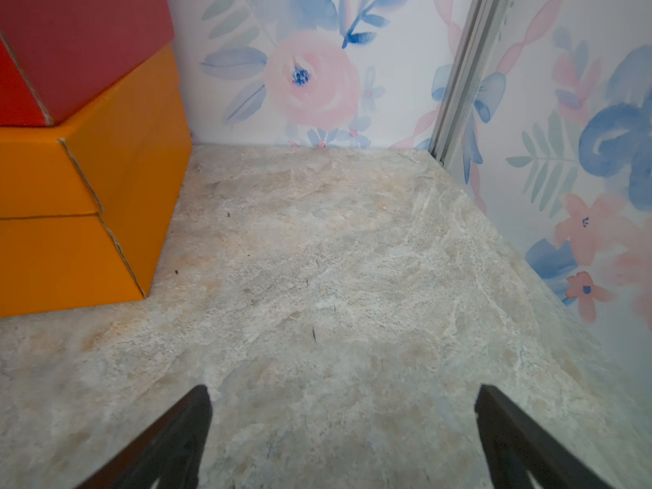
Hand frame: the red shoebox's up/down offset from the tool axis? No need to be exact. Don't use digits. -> eleven centimetres up
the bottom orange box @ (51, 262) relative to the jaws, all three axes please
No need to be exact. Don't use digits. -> nineteen centimetres to the left, zero centimetres up and eight centimetres forward
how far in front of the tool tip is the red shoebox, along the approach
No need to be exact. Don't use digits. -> ten centimetres
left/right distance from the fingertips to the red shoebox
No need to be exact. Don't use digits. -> fifteen centimetres to the left
